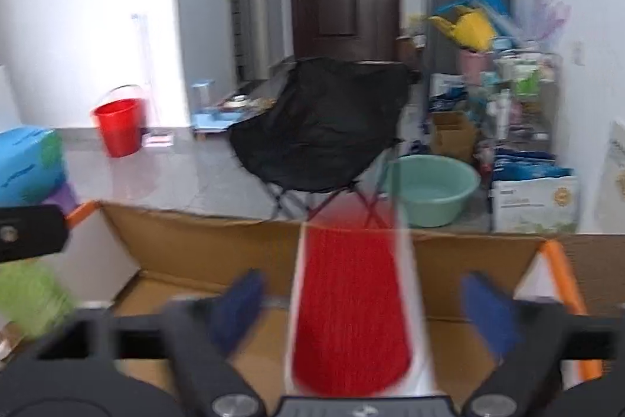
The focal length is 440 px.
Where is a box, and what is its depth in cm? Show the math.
Pixel: (452, 129)
Edges: (432, 136), (476, 137)
Span in the image = √((476 - 432)² + (137 - 136)²) = 44 px
Actual span ≈ 20.5 cm
Depth = focal length · actual span / span in the image = 440 · 20.5 / 44 = 205.0 cm
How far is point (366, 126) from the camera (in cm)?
146.1
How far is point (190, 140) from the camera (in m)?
2.620
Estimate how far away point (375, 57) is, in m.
4.410
